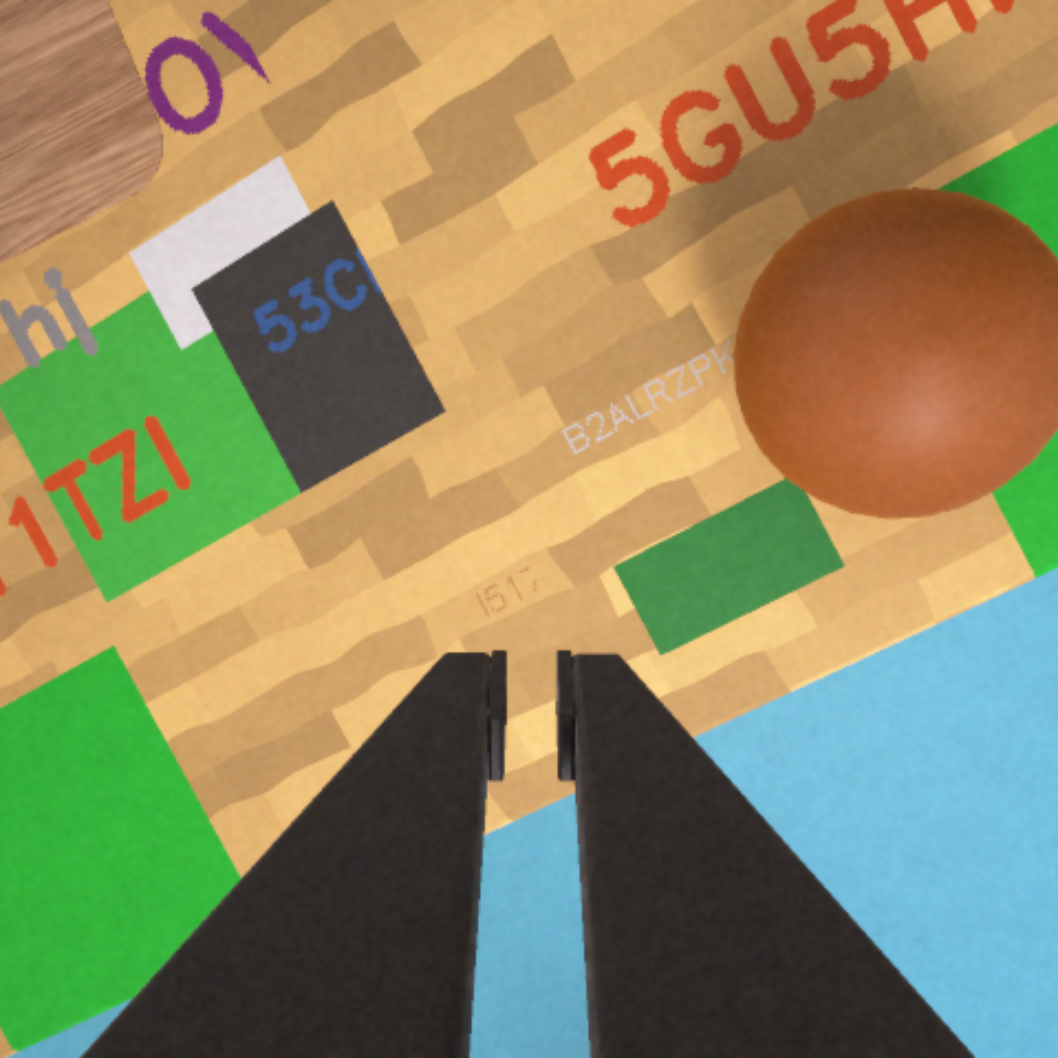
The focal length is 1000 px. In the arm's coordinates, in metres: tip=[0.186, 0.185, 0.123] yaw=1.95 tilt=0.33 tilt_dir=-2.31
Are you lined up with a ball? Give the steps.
Ball: at (907, 353)
Spot straight below the gripper: (618, 531)
Gap right in the picture ≈ 0.060 m
Gap up in the picture ≈ 0.044 m
Picture right, in the arm's axes = (cos(yaw), sin(yaw)) = (cos(1.95), sin(1.95)) = (-0.370, 0.929)
Picture up, in the arm's axes = (-sin(yaw), cos(yaw)) = (-0.929, -0.370)
Move = gap right · picture right + gap up · picture up = 0.060 · (-0.370, 0.929) + 0.044 · (-0.929, -0.370) = (-0.063, 0.039) m
Goal = tip + move = (0.186, 0.185) + (-0.063, 0.039) = (0.123, 0.224) m
Distance to move = √((-0.063)² + 0.039²) = 0.074 m
Lined up (within 0.02 m)? 0.074 ≥ 0.02, so no
